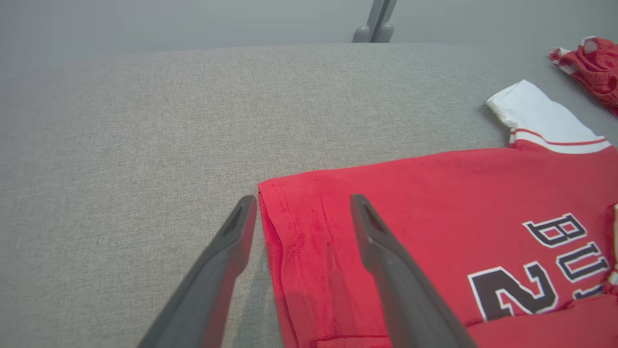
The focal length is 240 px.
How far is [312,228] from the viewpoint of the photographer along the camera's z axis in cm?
18.0

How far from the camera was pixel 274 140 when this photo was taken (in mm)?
226

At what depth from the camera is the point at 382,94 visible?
0.271 m

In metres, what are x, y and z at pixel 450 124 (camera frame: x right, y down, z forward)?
(0.154, -0.066, 0.256)

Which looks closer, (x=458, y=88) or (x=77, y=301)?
(x=77, y=301)

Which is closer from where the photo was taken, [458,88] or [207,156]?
[207,156]

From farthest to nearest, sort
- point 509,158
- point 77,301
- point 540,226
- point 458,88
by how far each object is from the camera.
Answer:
point 458,88 → point 509,158 → point 540,226 → point 77,301

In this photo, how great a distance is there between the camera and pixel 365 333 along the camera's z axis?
153mm

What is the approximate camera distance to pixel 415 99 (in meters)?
0.272

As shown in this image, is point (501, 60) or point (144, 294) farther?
point (501, 60)

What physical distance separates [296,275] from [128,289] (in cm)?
11.7

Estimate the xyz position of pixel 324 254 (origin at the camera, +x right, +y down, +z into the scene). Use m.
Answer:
(0.011, 0.052, 0.174)

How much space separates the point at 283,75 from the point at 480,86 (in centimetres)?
25.3

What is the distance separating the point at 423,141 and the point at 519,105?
148 millimetres

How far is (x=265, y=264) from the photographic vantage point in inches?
6.81

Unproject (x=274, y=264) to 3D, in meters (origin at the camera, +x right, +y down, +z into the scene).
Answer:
(-0.025, 0.057, 0.170)

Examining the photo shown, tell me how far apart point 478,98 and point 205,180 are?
1.065 feet

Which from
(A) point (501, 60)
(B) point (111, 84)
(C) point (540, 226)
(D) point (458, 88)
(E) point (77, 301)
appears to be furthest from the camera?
(A) point (501, 60)

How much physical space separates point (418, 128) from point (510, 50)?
11.80 inches

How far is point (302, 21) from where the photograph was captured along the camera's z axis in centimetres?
53.8

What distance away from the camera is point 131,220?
7.05 inches

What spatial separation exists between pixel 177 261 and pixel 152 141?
0.117 meters

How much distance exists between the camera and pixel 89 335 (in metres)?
0.145
